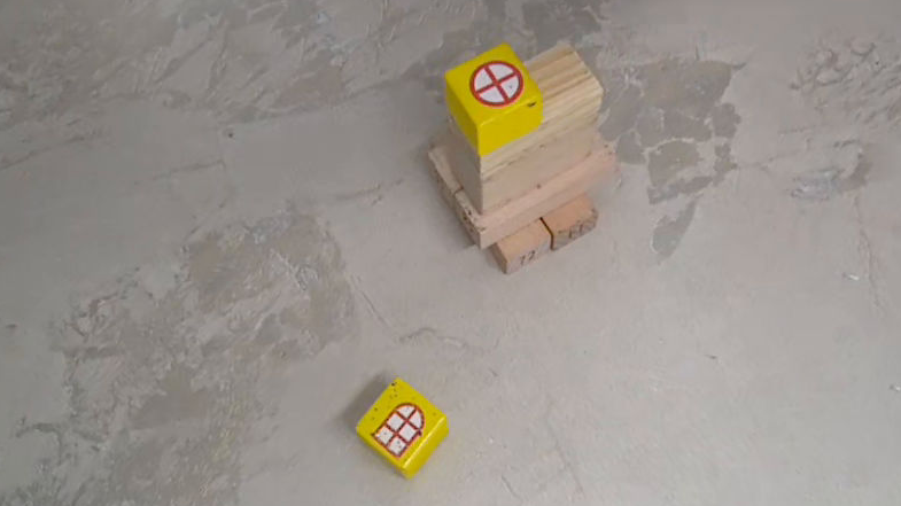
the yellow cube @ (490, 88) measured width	0.033 metres
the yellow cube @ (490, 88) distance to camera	0.300 metres
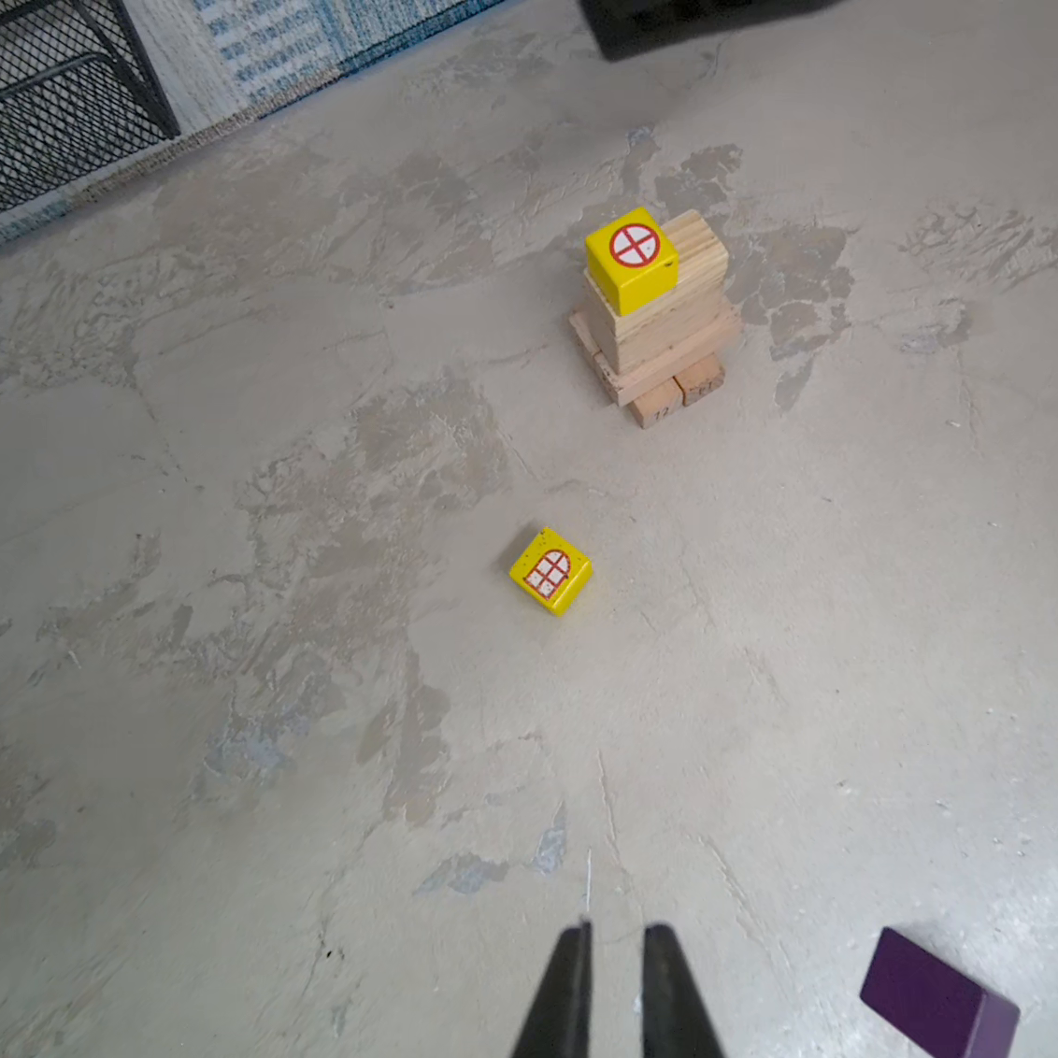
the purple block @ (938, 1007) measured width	0.030 metres
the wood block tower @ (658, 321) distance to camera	0.292 metres
